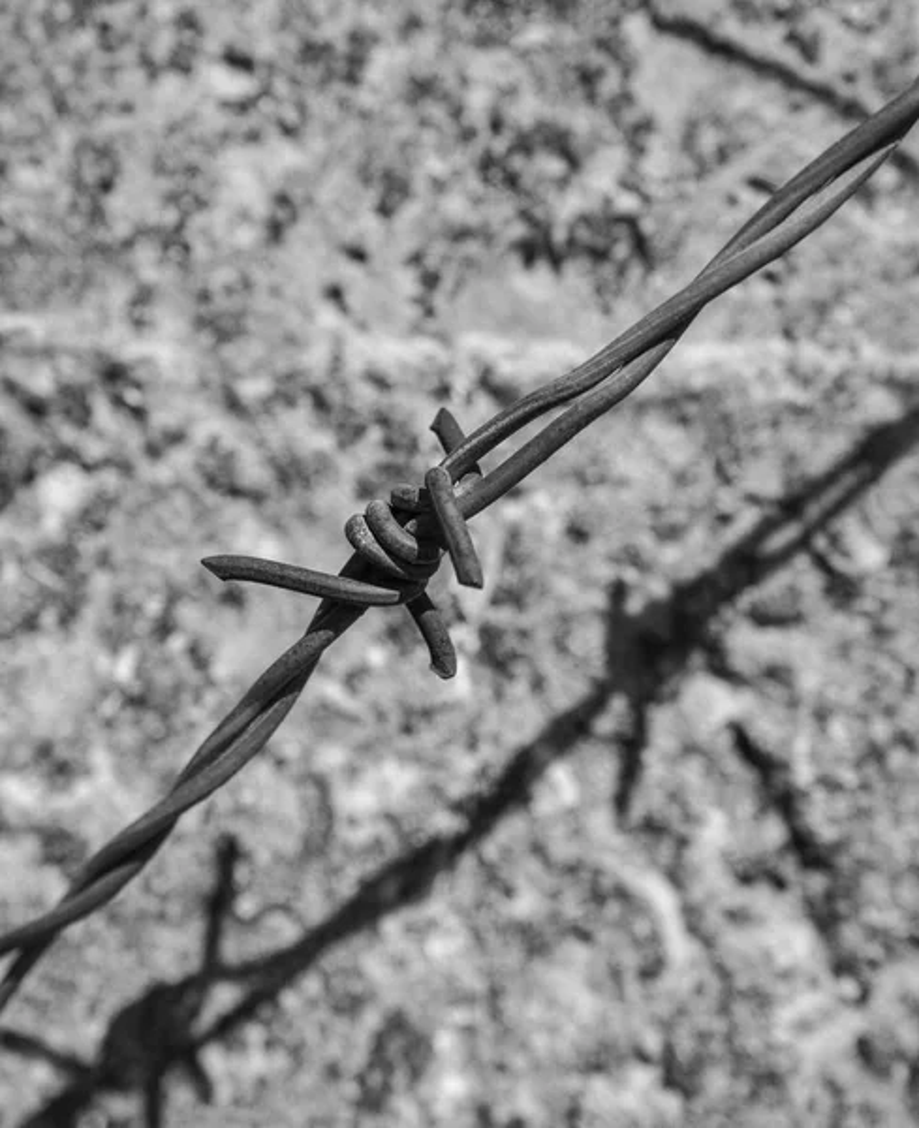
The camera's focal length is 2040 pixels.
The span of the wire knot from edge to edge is 2.6 centimetres.
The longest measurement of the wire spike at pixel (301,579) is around 2.1 centimetres.
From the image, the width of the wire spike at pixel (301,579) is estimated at 0.3 centimetres.
